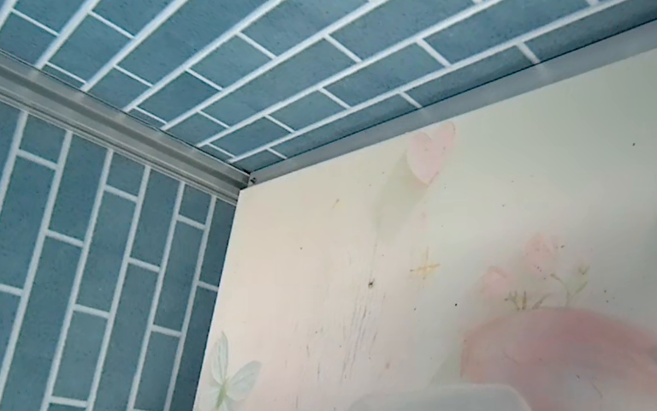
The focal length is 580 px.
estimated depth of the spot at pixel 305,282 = 555 millimeters.
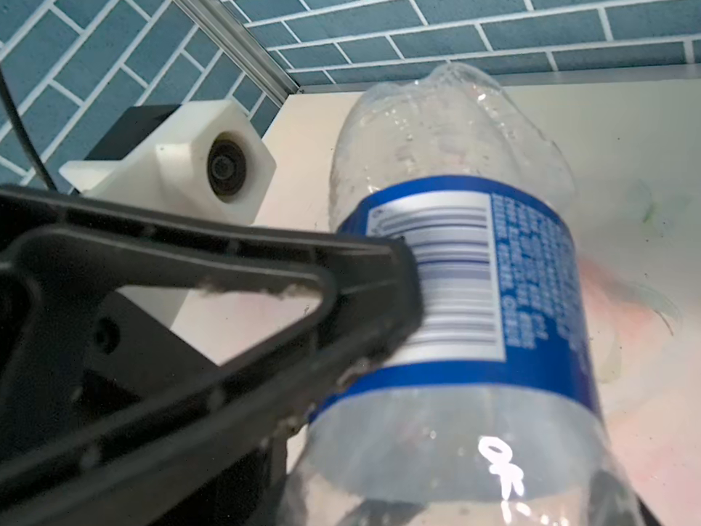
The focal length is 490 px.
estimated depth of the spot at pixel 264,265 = 84 millimeters.
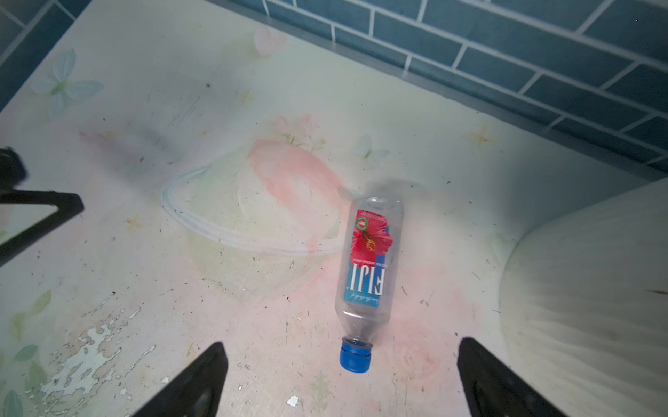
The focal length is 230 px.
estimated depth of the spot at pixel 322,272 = 284 millimeters.
